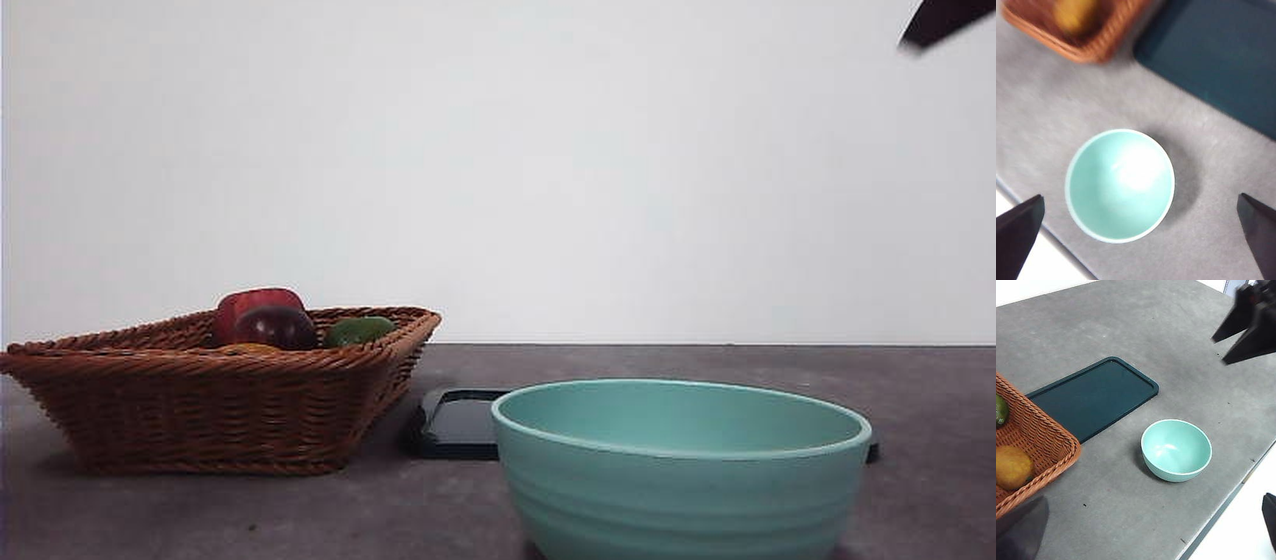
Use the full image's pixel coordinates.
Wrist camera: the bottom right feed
<question>Forward distance along the gripper's axis, fingertips to the wicker basket at (1043, 429) (centimeters)?</question>
<answer>33.7</answer>
<question>Forward gap along the gripper's axis between gripper tips and the bowl at (1175, 449) (centimeters)?</question>
<answer>38.4</answer>
<question>Which way should I jog the tool to line it up with the wicker basket at (1043, 429), left or right?</question>
<answer>left</answer>
<question>Is the bowl at (1175, 449) rightward of where the gripper currently is?</question>
<answer>yep</answer>
